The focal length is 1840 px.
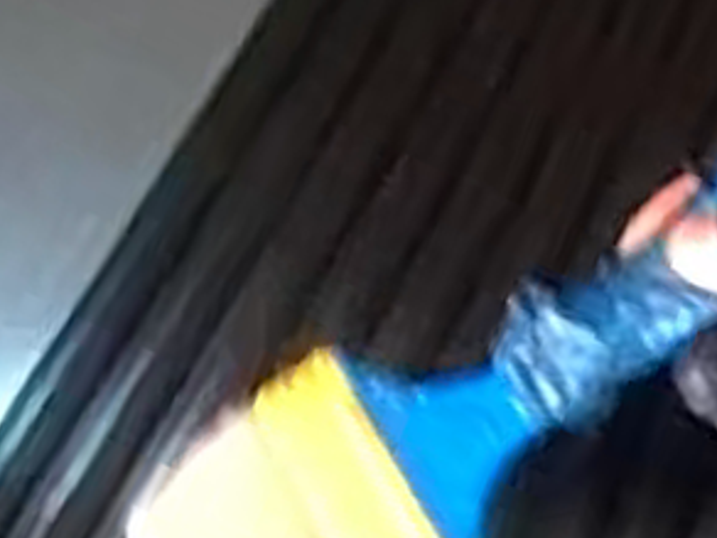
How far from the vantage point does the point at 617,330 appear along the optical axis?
0.450 m

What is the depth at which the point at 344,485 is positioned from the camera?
1.548 ft

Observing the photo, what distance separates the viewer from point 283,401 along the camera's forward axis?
0.485m

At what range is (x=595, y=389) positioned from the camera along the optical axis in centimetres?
45.3

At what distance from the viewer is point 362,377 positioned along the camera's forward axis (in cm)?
47.5

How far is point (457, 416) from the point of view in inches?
18.37

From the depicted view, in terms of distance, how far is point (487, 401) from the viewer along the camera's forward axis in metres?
0.465
